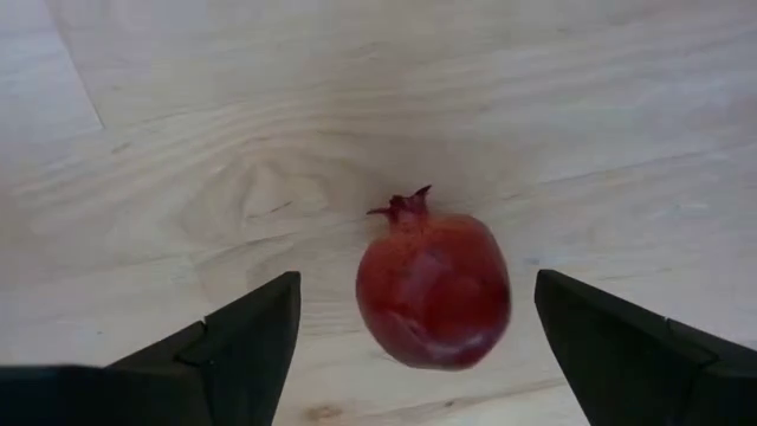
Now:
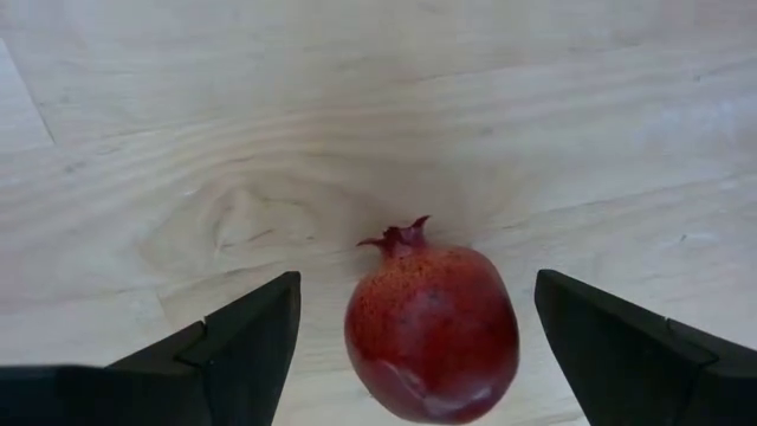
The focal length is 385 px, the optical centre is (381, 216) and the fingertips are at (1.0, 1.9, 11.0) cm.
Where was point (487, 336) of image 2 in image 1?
[482, 293]
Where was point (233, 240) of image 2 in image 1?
[257, 212]
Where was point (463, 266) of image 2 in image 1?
[463, 233]
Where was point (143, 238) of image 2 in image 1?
[179, 210]
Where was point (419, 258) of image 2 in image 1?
[422, 225]
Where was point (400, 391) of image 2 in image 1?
[404, 336]
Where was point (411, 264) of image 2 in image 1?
[414, 231]
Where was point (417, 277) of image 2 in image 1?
[420, 243]
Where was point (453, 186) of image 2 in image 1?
[455, 159]
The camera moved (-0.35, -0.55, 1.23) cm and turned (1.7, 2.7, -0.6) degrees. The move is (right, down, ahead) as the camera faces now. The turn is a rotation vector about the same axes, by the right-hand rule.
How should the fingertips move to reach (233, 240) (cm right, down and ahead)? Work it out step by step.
Match in image 1: (257, 212)
Lens distortion: small
With the camera's turn undone = (257, 212) rotated by (-1.7, -2.7, 0.6) degrees = (237, 222)
Disparity in y = 222 - 240 = -18 px
Pixels from centre = 222 - 216 = 6 px
Depth = (focal length * move down - pixels from centre * move ahead) / disparity = (385 * (-0.55) - 6 * 1.23) / (-18) = (-211.75 - 7.38) / (-18) = -219.13 / (-18) = 12.2 cm
Right of the camera = (x - centre x) * depth / focal length = (233 - 381) * 12.2 / 385 = -4.7 cm
Down from the camera = (y - centre y) * depth / focal length = (240 - 216) * 12.2 / 385 = 0.8 cm
Offset = (right, down, depth) - fingertips = (-4.7, 0.8, 12.2) - (1.0, 1.9, 11.0) = (-5.7, -1.1, 1.2) cm
Between the fingers? no
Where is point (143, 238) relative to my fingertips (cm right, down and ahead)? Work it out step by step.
Match in image 1: (179, 210)
Lens distortion: small
With the camera's turn undone = (179, 210) rotated by (-1.7, -2.7, 0.6) degrees = (155, 219)
Disparity in y = 219 - 238 = -19 px
Pixels from centre = 219 - 216 = 3 px
Depth = (focal length * move down - pixels from centre * move ahead) / disparity = (385 * (-0.55) - 3 * 1.23) / (-19) = (-211.75 - 3.69) / (-19) = -215.44 / (-19) = 11.3 cm
Right of the camera = (x - centre x) * depth / focal length = (143 - 381) * 11.3 / 385 = -7.0 cm
Down from the camera = (y - centre y) * depth / focal length = (238 - 216) * 11.3 / 385 = 0.6 cm
Offset = (right, down, depth) - fingertips = (-7.0, 0.6, 11.3) - (1.0, 1.9, 11.0) = (-8.0, -1.3, 0.3) cm
Between the fingers? no
